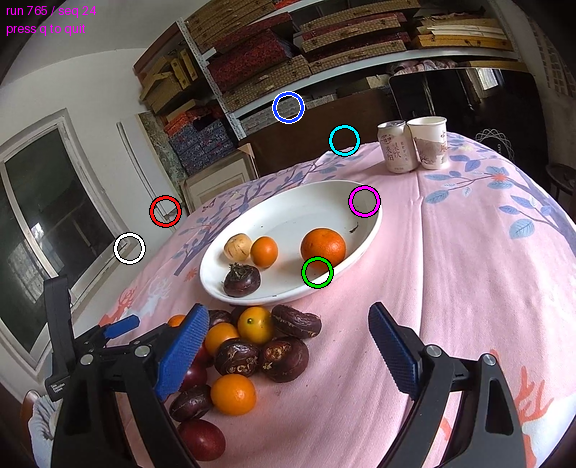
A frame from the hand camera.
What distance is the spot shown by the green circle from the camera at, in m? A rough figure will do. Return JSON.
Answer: {"answer_m": 0.23}
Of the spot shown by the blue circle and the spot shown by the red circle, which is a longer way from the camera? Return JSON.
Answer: {"answer": "spot shown by the red circle"}
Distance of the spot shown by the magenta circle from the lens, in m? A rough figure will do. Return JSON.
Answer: {"answer_m": 0.29}
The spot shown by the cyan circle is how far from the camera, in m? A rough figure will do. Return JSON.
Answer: {"answer_m": 1.05}
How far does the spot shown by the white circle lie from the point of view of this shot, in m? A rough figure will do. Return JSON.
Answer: {"answer_m": 1.18}
